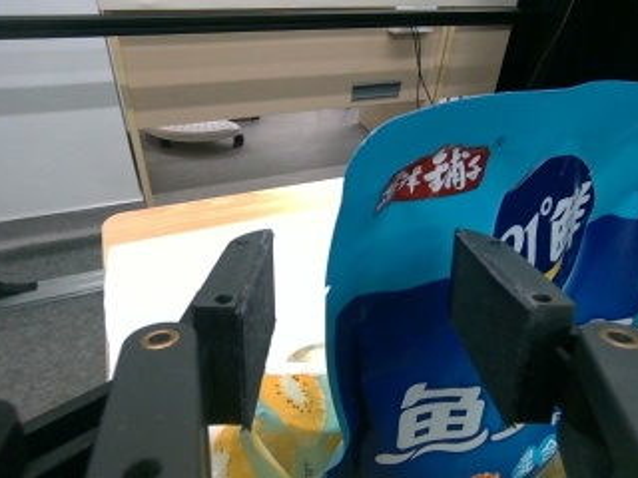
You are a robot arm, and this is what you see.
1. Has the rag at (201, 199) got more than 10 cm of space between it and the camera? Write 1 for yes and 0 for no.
Not in frame
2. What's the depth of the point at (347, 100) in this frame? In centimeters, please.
164.3 cm
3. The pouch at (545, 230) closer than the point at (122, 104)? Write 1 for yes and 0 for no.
1
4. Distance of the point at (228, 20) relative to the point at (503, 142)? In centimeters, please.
106.5 cm
